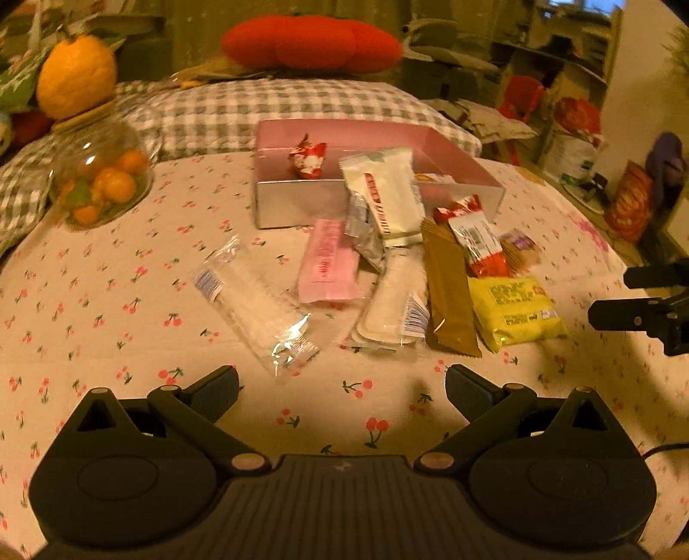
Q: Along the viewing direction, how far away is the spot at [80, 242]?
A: 10.0 inches
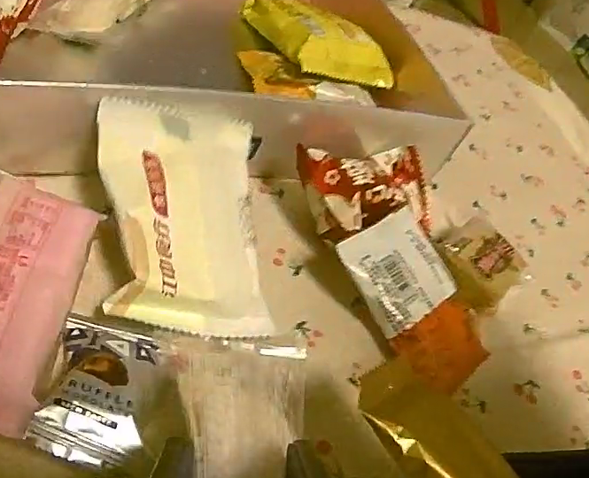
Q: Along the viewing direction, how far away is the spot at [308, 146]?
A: 11.4 inches
